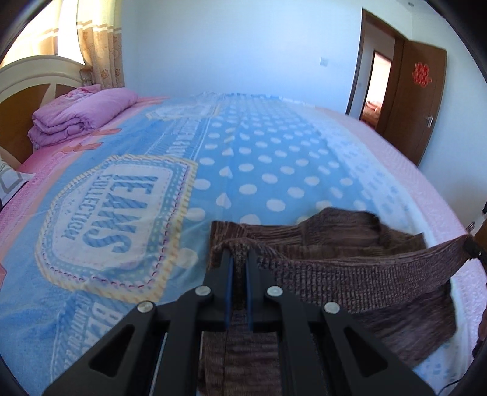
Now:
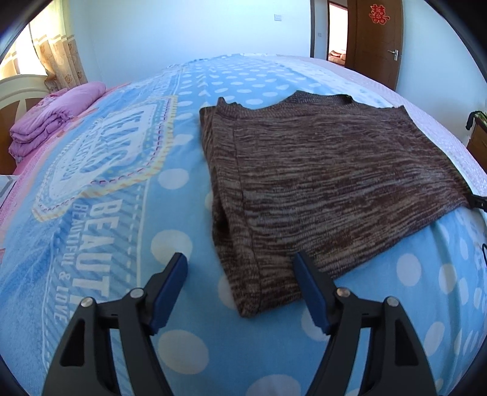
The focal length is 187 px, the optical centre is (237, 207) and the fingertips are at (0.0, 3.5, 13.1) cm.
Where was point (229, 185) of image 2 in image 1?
[213, 361]
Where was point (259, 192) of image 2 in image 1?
[240, 366]
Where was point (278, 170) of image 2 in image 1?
[263, 346]
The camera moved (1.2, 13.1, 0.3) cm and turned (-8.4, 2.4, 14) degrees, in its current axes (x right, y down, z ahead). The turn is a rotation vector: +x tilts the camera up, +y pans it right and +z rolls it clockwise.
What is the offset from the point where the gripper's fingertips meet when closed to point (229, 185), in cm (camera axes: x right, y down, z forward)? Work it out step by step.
In image 1: (213, 361)
Lens distortion: too large to triangulate
Depth ~ 14.0 cm
Right of the camera = (x - centre x) * depth / focal length = (229 - 237) * 14.0 / 187 = -0.6 cm
Down from the camera = (y - centre y) * depth / focal length = (185 - 207) * 14.0 / 187 = -1.6 cm
From the fingertips = (right, down, depth) - fingertips = (-0.6, -1.6, 14.0) - (0.0, 3.5, 13.1) = (-0.6, -5.1, 0.9) cm
Between the fingers? no
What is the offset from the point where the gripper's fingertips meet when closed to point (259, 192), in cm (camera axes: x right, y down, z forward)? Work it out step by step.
In image 1: (240, 366)
Lens distortion: too large to triangulate
Depth ~ 13.9 cm
Right of the camera = (x - centre x) * depth / focal length = (259 - 237) * 13.9 / 187 = 1.6 cm
Down from the camera = (y - centre y) * depth / focal length = (192 - 207) * 13.9 / 187 = -1.1 cm
From the fingertips = (right, down, depth) - fingertips = (1.6, -1.1, 13.9) - (0.0, 3.5, 13.1) = (1.6, -4.6, 0.8) cm
Between the fingers? no
